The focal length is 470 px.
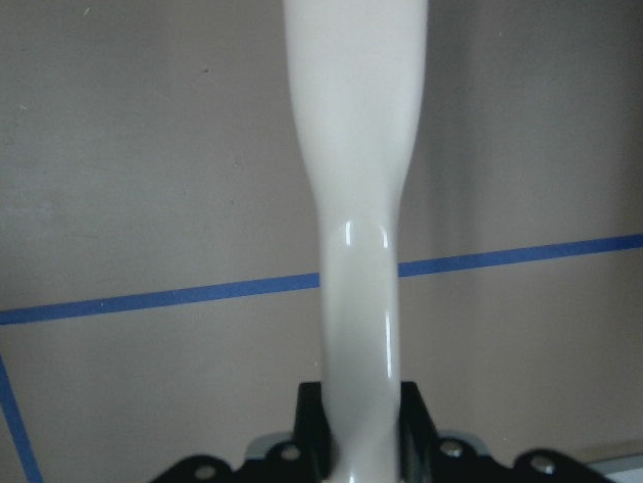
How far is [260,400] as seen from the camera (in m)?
0.325

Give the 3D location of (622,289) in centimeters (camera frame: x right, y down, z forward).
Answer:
(21.3, 3.4, 33.4)

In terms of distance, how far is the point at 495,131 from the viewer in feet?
0.942

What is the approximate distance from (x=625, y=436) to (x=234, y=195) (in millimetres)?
362

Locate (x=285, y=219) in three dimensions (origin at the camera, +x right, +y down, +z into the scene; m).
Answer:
(-0.022, -0.014, 0.288)

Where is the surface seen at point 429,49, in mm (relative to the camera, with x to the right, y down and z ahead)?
(61, -108, 268)

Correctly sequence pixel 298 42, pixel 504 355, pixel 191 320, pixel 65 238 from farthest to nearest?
1. pixel 504 355
2. pixel 191 320
3. pixel 65 238
4. pixel 298 42

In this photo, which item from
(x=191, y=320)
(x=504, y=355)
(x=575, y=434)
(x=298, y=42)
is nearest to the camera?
(x=298, y=42)

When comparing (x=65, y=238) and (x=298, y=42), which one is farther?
(x=65, y=238)

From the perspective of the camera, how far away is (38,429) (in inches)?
12.26

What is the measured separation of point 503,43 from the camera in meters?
0.272

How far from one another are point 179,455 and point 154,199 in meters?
0.183

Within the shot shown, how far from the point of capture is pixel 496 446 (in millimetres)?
364

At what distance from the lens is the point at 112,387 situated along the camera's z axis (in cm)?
30.8

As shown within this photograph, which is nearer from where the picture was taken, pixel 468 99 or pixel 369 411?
pixel 369 411

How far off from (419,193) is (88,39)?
20.2 cm

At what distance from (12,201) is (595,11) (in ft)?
1.147

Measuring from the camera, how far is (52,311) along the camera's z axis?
288 millimetres

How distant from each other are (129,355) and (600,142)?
0.328 m

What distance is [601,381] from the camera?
0.357 m

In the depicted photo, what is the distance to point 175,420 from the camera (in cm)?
32.2

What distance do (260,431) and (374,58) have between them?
279 millimetres

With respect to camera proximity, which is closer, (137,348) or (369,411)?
(369,411)
